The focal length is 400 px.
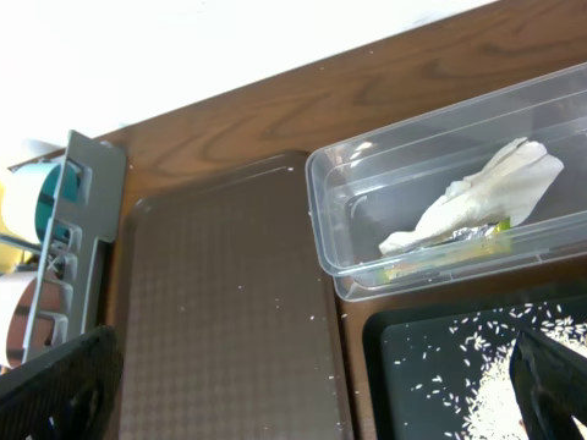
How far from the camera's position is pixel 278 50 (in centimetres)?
56.0

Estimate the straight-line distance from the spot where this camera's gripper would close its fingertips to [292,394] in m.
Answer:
0.35

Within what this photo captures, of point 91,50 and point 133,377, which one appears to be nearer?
point 133,377

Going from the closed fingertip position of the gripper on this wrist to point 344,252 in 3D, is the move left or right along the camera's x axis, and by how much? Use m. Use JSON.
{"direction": "right", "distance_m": 0.048}

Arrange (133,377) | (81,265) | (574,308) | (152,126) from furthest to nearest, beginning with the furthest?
(152,126) → (81,265) → (133,377) → (574,308)

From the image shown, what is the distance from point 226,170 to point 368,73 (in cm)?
23.6

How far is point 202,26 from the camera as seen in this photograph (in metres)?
0.52

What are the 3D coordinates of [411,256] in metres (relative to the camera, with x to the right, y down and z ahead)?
(0.108, 0.033, 0.358)

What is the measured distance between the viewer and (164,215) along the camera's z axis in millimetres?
574

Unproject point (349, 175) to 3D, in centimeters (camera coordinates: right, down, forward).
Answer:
(6.2, -4.9, 43.7)

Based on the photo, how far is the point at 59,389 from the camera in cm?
7.6

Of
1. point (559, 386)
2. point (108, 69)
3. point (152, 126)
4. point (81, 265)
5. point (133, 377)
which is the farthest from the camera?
point (152, 126)

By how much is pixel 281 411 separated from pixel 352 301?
0.14m

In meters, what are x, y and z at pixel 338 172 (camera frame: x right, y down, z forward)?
(0.049, -0.051, 0.426)

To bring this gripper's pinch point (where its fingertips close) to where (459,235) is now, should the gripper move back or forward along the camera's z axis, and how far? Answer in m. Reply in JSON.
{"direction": "forward", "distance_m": 0.288}

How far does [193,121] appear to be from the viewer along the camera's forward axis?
0.63m

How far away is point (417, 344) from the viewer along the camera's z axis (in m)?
0.39

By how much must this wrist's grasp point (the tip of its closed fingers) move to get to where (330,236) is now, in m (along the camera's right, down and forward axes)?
(0.032, -0.019, 0.287)

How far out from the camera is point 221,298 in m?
0.49

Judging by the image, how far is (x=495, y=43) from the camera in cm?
47.7

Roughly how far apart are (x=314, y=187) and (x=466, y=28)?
321 millimetres

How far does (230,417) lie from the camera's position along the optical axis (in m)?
0.43

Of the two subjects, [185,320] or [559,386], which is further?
[185,320]

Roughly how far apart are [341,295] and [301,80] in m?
0.32

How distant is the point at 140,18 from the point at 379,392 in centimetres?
52.1

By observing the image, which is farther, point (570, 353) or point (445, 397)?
point (445, 397)

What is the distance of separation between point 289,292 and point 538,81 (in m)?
0.32
